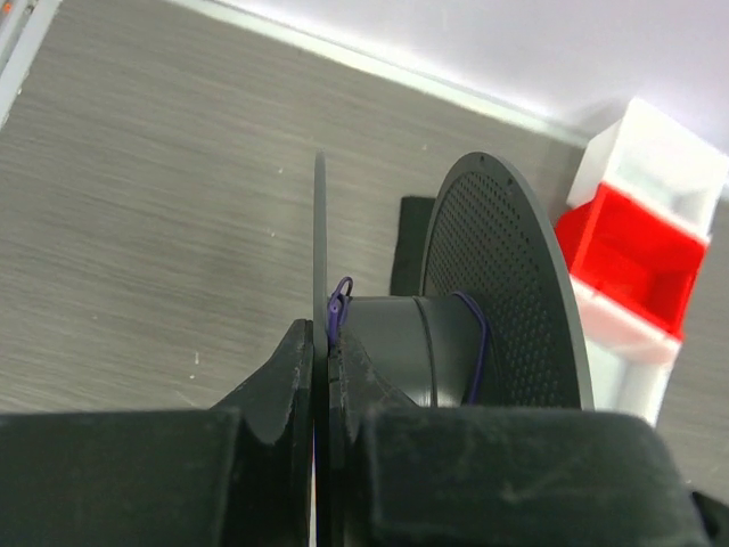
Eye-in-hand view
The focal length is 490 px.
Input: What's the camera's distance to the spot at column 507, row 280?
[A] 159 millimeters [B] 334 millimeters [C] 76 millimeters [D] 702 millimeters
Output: [A] 159 millimeters
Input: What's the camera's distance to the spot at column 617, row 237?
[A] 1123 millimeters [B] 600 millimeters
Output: [B] 600 millimeters
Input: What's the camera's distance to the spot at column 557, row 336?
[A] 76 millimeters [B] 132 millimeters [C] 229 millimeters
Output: [B] 132 millimeters
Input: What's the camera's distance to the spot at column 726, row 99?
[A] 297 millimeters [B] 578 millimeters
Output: [B] 578 millimeters
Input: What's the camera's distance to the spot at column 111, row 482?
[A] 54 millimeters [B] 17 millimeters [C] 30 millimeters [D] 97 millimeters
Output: [C] 30 millimeters
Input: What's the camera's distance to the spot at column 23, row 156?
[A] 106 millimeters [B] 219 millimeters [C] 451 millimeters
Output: [C] 451 millimeters
